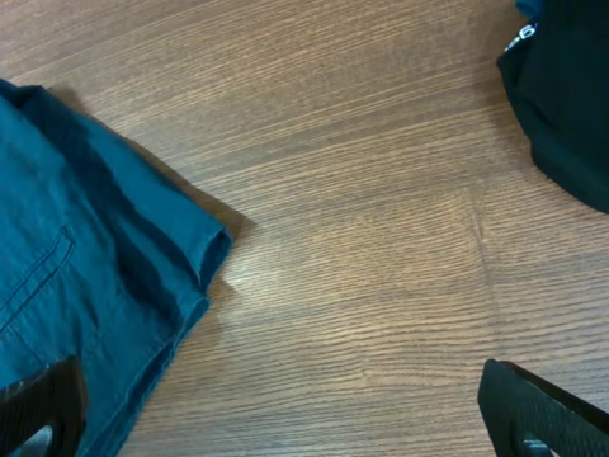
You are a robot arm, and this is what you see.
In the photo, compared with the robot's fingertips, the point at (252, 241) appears higher.
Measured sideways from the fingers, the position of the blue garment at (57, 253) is 16 cm to the left.
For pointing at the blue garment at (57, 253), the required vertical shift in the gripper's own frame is down.
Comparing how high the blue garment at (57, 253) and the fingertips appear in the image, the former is higher.
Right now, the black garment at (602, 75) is 21 cm from the gripper tips.
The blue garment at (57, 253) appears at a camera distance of 27 cm.
